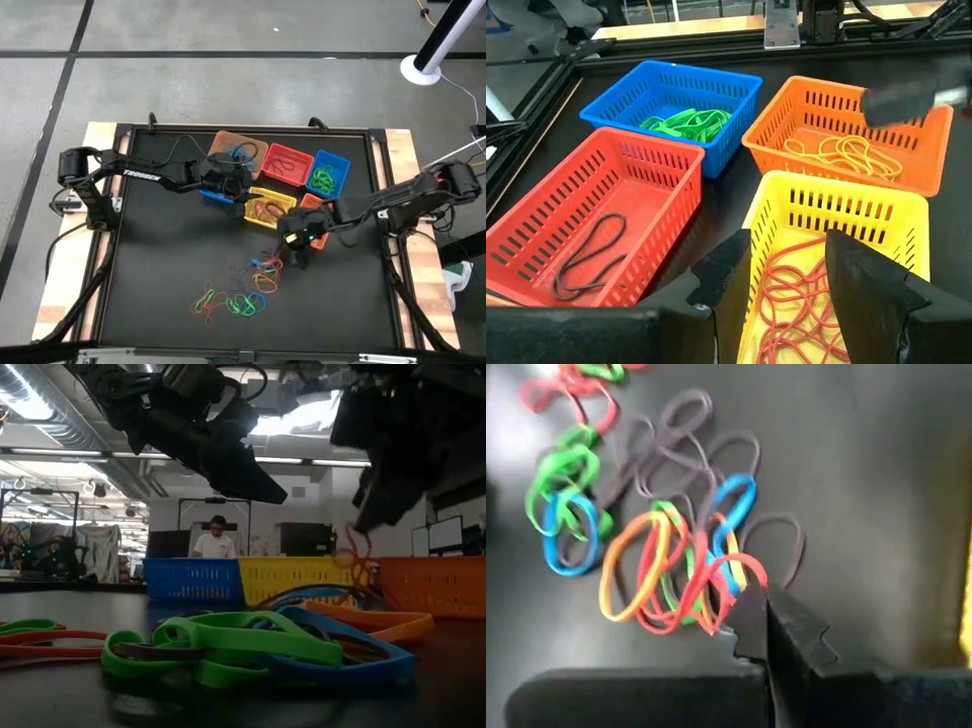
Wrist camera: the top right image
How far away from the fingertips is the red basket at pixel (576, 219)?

246 millimetres

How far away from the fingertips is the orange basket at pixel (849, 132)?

256 millimetres

